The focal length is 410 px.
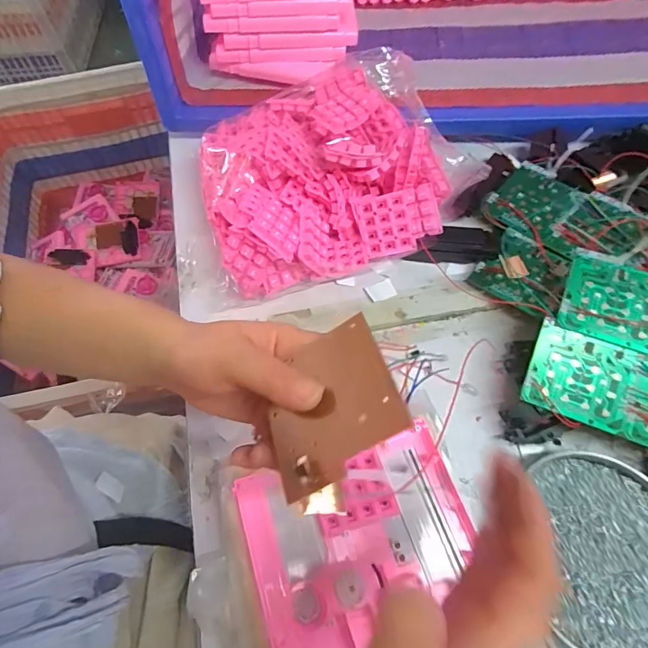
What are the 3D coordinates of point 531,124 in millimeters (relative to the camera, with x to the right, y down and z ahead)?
(240, -238, 495)

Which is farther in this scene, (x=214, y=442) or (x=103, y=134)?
(x=103, y=134)

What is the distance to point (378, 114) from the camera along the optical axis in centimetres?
41.0

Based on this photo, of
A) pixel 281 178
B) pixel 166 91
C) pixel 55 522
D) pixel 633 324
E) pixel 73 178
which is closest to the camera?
pixel 55 522

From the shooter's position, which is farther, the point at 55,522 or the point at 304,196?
the point at 304,196

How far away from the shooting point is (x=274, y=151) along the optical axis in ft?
1.28

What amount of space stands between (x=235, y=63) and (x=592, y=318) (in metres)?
0.48

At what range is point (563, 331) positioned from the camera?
0.37 metres

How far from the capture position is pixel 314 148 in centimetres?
42.4

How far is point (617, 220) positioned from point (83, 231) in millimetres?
1122

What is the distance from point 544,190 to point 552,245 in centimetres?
6.4

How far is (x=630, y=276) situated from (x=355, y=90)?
0.30 metres

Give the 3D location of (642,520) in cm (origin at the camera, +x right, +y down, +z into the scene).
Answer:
(24.0, 14.7, 36.7)

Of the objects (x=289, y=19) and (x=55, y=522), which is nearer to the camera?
(x=55, y=522)

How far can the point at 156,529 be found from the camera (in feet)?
1.26

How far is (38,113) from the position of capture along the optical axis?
0.96 metres

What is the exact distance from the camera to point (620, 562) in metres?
0.36

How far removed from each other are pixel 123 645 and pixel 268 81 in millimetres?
608

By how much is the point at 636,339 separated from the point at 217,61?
1.755 ft

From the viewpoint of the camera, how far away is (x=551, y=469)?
384 mm

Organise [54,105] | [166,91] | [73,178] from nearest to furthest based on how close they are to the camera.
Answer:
1. [166,91]
2. [54,105]
3. [73,178]

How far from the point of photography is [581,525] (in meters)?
0.37

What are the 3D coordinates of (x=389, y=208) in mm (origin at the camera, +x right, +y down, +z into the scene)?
(62, -116, 409)
